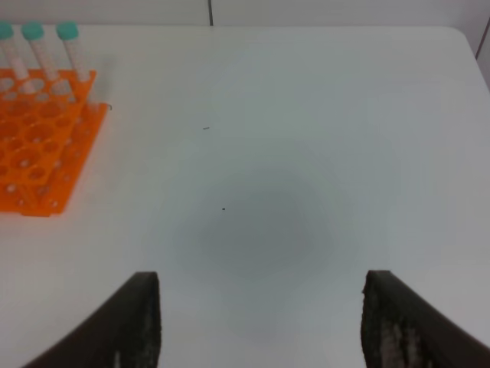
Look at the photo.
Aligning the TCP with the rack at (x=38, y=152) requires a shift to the left.
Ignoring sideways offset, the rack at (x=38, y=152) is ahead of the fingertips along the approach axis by 0.32 meters.
